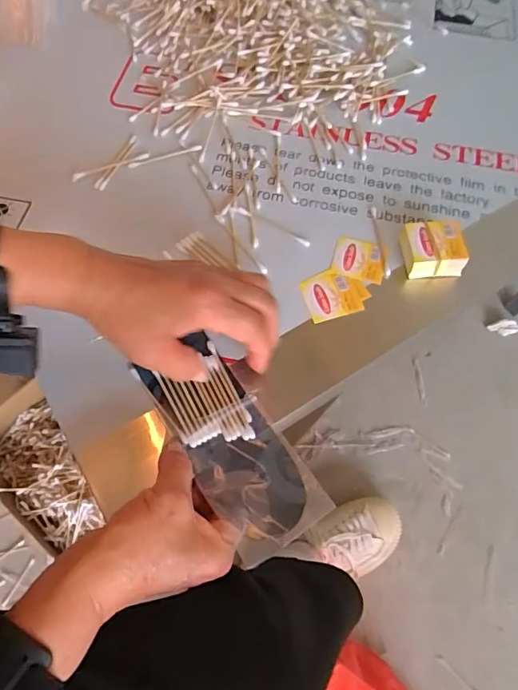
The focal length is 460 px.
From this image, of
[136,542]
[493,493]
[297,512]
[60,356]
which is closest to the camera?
[136,542]

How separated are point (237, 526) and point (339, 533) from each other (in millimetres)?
407

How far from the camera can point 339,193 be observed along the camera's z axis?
42.6 centimetres

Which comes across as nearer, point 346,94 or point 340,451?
point 346,94

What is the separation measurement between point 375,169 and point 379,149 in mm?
28

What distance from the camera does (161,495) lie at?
0.879 ft

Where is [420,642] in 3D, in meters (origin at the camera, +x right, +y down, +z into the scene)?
(0.232, 0.429, 0.665)

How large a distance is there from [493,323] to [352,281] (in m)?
0.62

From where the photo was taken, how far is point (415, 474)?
0.77 metres

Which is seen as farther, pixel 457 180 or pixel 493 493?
pixel 493 493

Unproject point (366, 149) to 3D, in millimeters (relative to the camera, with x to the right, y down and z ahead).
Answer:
(104, -189, 447)

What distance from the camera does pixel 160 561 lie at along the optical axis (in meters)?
0.26

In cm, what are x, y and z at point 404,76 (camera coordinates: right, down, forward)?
(15.4, -28.4, 48.7)

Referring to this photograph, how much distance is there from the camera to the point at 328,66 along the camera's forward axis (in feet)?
1.54

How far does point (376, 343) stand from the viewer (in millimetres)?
372

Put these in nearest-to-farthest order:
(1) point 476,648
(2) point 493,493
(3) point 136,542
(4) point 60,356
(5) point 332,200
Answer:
(3) point 136,542
(4) point 60,356
(5) point 332,200
(1) point 476,648
(2) point 493,493

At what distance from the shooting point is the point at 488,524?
2.447 ft

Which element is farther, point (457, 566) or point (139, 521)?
point (457, 566)

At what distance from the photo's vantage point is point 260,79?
473 millimetres

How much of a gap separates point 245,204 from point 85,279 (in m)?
0.19

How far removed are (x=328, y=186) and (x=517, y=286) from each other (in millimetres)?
610

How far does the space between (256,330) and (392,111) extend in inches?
12.30

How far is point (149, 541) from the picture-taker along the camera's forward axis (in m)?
0.25
